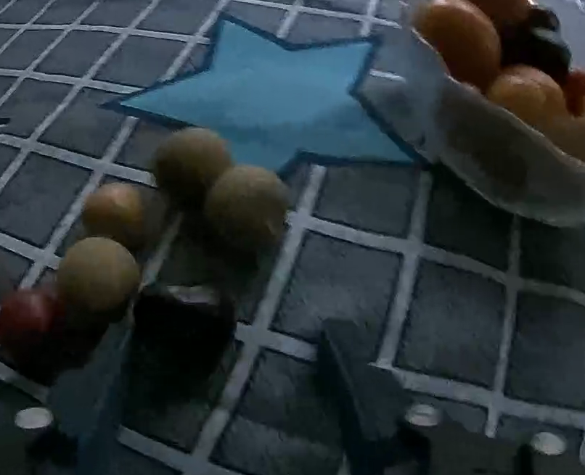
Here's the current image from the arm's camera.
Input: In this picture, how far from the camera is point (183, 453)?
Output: 11.2 cm.
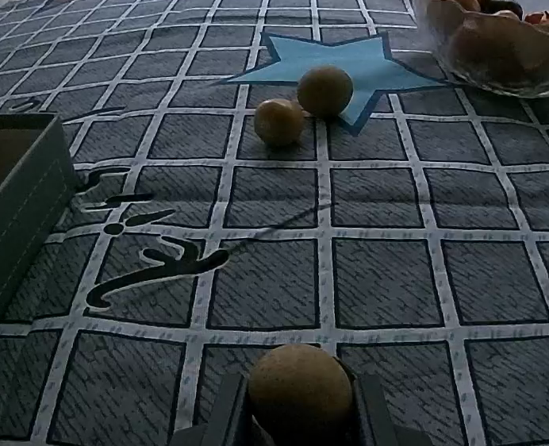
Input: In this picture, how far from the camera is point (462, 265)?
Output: 16.1 cm.
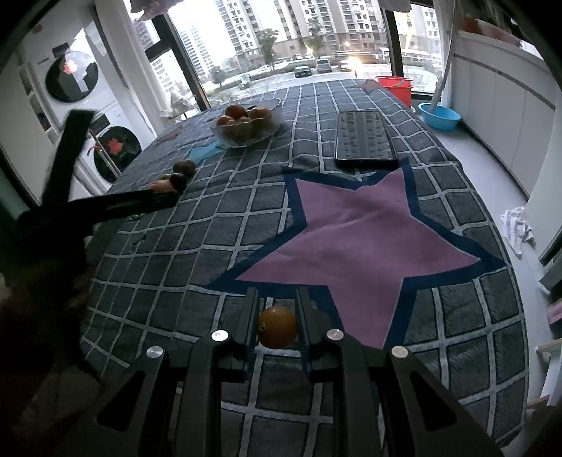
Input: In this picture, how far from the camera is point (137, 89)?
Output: 127.1 cm.
